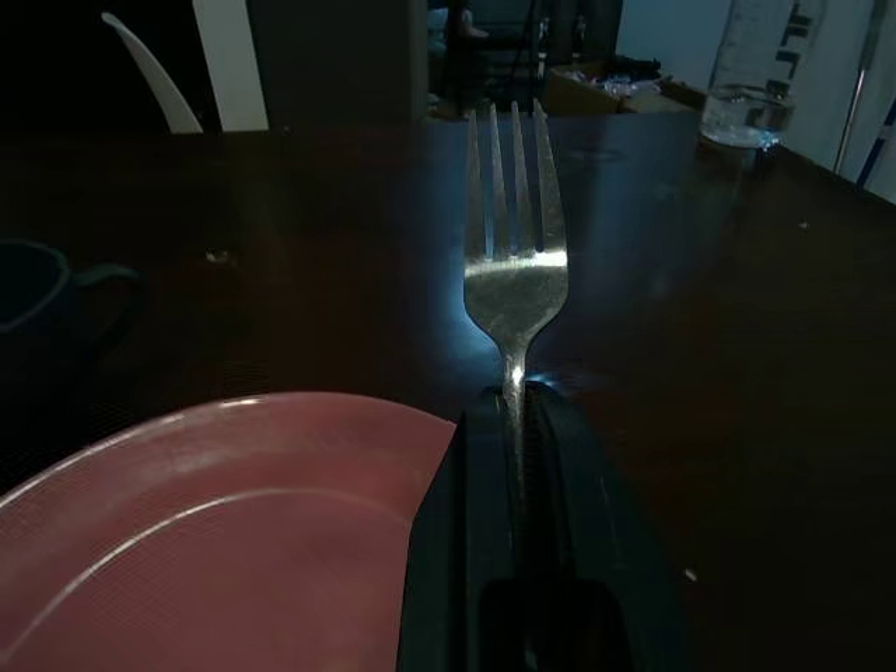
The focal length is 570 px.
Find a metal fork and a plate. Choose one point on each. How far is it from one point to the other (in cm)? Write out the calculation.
Metal fork: at (514, 283), depth ~ 12.1 cm
Plate: at (228, 535), depth ~ 19.1 cm
Offset across the image ~ 11.9 cm
Depth offset = 19.1 - 12.1 = 7.0 cm
Total distance = sqrt(offset across the image**2 + depth offset**2) = sqrt(11.9**2 + 7.0**2) = 13.8 cm
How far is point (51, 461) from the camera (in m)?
0.21
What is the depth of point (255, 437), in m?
0.21
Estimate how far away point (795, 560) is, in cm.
18.7
